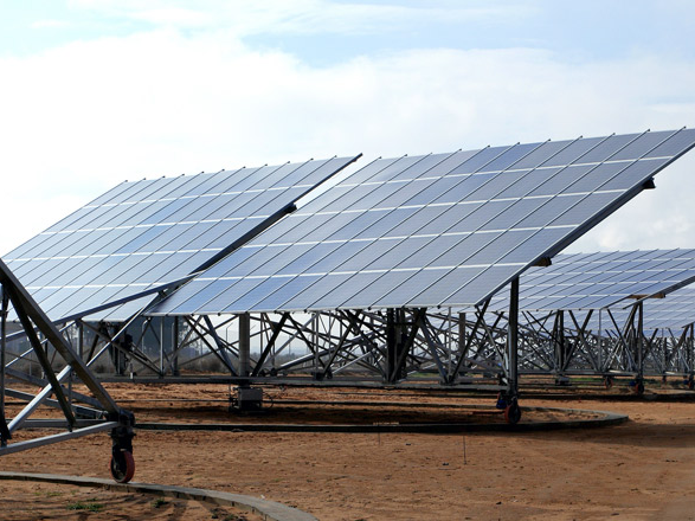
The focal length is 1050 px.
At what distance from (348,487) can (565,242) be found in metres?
9.56

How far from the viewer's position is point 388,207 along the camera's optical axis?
26733 millimetres

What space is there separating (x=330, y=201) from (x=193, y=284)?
16.1ft

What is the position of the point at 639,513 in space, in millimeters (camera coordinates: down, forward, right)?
(2674, 11147, 3093)

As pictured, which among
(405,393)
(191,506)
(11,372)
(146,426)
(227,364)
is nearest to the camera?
(191,506)

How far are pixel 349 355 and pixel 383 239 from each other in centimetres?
328

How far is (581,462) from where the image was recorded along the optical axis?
1602 centimetres

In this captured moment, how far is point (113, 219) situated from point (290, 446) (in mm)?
17525

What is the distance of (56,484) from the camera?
12.9 meters

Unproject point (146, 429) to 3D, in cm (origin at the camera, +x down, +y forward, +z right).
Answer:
(342, 2125, -408)

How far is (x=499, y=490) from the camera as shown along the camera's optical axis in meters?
12.9

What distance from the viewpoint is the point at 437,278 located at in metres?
21.5

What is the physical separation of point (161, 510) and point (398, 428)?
10.4 meters

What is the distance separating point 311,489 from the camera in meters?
12.9

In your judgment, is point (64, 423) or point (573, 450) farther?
point (573, 450)

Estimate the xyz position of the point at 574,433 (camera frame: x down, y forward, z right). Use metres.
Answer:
(3.46, 20.98, 4.53)

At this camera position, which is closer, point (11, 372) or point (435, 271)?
point (11, 372)

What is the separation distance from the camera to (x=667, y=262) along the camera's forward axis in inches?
1721

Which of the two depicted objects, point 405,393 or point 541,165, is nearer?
point 541,165

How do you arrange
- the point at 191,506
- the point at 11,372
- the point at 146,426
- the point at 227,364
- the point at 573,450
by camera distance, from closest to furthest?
the point at 191,506
the point at 11,372
the point at 573,450
the point at 146,426
the point at 227,364

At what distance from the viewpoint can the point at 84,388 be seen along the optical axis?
135 feet

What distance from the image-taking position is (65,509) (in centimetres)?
1096

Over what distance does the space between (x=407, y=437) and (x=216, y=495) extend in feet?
28.3
